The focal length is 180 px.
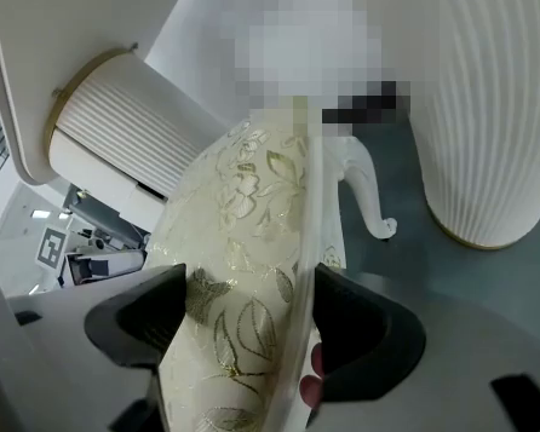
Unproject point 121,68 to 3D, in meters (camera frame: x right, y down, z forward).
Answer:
(-0.327, -0.318, 0.241)

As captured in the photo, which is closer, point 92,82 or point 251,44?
point 92,82

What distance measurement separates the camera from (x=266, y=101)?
631mm

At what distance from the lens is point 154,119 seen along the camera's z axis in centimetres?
31.2

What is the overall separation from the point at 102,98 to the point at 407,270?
0.735m

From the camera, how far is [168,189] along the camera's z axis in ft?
1.219

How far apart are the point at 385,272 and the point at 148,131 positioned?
0.607m

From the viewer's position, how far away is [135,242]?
169.6 centimetres

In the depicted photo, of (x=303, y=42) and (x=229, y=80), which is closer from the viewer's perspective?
(x=303, y=42)

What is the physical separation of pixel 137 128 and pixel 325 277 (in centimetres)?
42.1

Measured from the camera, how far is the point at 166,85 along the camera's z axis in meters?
0.345

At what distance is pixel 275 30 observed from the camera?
1.244 feet

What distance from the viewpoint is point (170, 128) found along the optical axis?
0.338 meters

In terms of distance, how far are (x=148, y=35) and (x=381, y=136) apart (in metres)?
0.801

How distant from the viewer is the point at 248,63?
496mm

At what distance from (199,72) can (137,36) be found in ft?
1.038

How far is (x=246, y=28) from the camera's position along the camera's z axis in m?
0.380

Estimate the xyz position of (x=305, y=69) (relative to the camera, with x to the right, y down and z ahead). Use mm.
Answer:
(133, -474, 483)

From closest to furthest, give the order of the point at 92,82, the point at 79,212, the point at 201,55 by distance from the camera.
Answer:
the point at 92,82, the point at 201,55, the point at 79,212

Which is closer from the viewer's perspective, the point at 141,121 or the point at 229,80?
the point at 141,121

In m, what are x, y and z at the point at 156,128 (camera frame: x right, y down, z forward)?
(-0.245, -0.184, 0.319)

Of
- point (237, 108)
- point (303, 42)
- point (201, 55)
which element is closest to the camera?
point (303, 42)

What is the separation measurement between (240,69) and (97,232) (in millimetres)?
2787
